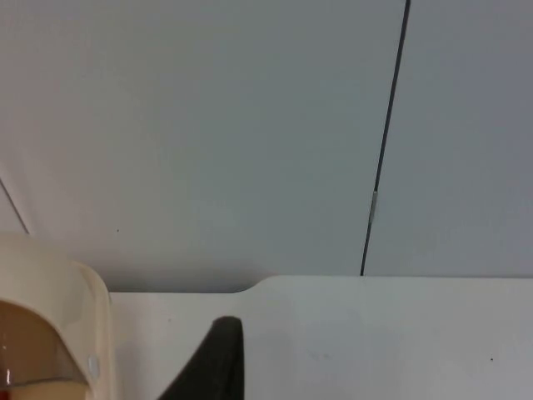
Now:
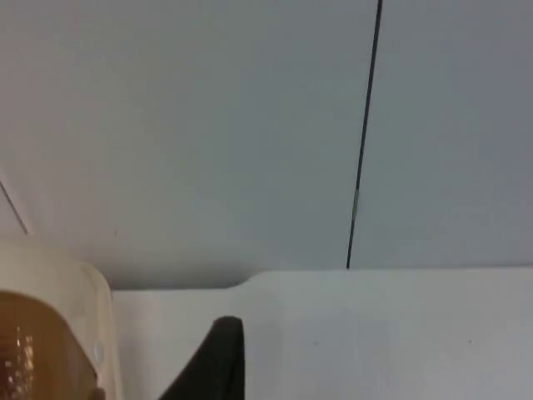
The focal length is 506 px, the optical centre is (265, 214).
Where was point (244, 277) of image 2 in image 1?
[251, 280]
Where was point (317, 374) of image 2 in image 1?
[327, 388]
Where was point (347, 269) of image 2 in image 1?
[361, 276]
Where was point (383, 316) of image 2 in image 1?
[398, 328]
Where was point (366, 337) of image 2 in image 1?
[380, 349]
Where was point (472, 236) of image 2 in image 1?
[496, 245]
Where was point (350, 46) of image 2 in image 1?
[374, 37]
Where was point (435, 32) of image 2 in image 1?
[468, 23]
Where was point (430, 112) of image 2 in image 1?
[459, 112]
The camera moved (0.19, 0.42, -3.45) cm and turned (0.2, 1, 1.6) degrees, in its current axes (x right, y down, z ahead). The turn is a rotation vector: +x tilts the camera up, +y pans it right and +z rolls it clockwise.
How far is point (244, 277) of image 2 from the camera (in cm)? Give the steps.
Same point in image 1: (251, 280)
Lens distortion: small
Corrected for the turn = (251, 280) rotated by (-0.2, -1, -1.6) degrees = (244, 282)
Disparity in y = 282 - 277 = 5 px, too small to triangulate
Depth by eye ≈ 69.4 cm
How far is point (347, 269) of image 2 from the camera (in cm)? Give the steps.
Same point in image 1: (361, 276)
Lens distortion: small
Corrected for the turn = (361, 276) rotated by (-0.2, -1, -1.6) degrees = (354, 275)
Disparity in x = 354 - 347 = 7 px, too small to triangulate
Depth by eye ≈ 68.0 cm
